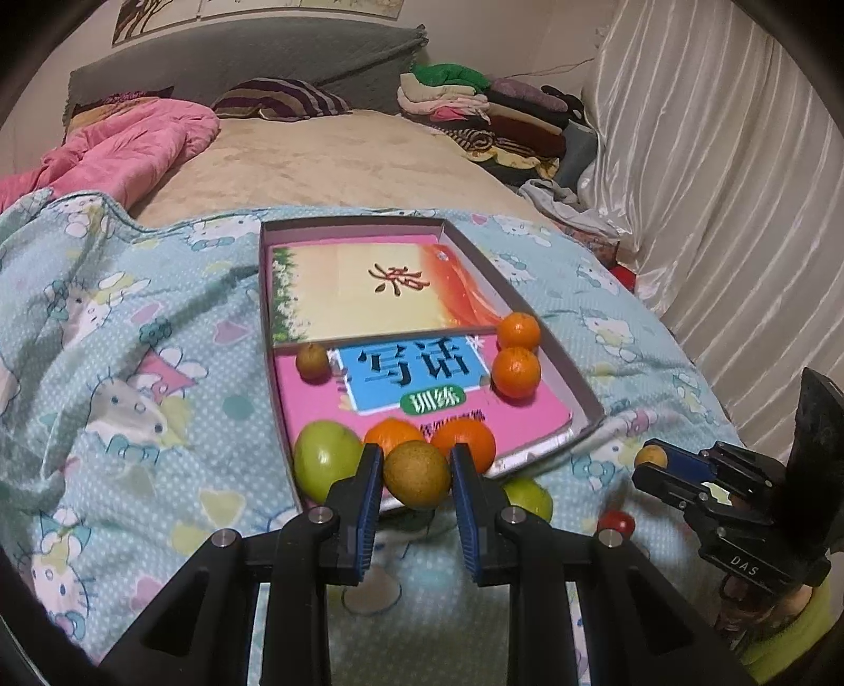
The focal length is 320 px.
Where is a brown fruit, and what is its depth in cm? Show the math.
Pixel: (312, 358)
Endpoints: (296, 367), (328, 359)
Span in the image = sqrt((328 - 296)^2 + (367 - 359)^2) = 33 px
True span ≈ 2.3 cm
Distance from the camera = focal length * true span / span in the image = 320 * 2.3 / 33 = 22.3 cm
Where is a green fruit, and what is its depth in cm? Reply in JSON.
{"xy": [326, 451], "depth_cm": 15.2}
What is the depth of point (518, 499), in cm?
17.4
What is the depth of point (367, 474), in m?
0.10
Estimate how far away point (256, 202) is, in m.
0.38
